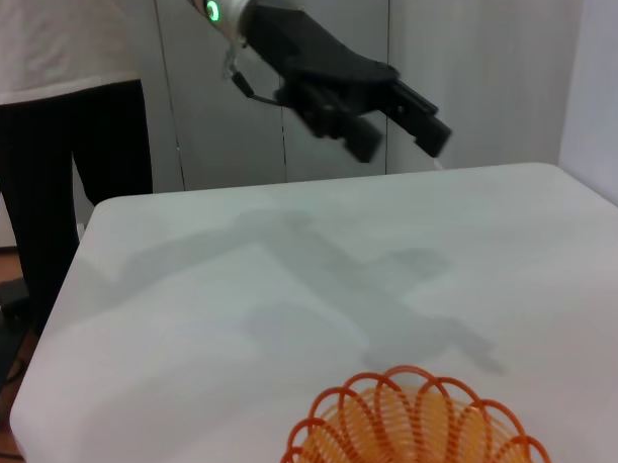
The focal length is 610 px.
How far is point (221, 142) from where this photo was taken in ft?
5.60

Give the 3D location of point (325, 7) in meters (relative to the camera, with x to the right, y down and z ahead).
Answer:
(0.042, -0.584, 1.608)

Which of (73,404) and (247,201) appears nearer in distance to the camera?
(73,404)

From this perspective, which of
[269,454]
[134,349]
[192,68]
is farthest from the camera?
[192,68]

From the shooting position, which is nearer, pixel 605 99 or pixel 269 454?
pixel 269 454

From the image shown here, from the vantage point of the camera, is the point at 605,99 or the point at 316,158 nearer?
the point at 605,99

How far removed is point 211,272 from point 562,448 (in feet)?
1.11

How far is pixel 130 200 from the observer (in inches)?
29.20

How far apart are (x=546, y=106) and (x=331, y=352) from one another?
60.9 centimetres

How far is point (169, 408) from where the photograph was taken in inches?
16.78

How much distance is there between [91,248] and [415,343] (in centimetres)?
35.0

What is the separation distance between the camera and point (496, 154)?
3.546 feet

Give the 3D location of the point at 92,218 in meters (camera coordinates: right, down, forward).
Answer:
(-0.246, -0.014, 0.700)

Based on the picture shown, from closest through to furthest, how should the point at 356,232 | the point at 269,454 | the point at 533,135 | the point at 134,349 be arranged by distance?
the point at 269,454
the point at 134,349
the point at 356,232
the point at 533,135

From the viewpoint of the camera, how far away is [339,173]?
5.934 ft

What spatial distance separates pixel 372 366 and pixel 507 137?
69.1cm

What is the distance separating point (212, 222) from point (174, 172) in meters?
1.11

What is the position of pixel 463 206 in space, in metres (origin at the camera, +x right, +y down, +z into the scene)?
(0.181, -0.029, 0.718)

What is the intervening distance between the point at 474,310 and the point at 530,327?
46 millimetres

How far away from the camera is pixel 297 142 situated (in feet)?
5.70

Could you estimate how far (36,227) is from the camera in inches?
46.22

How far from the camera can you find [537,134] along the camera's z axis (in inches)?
36.94

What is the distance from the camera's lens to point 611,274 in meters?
0.58
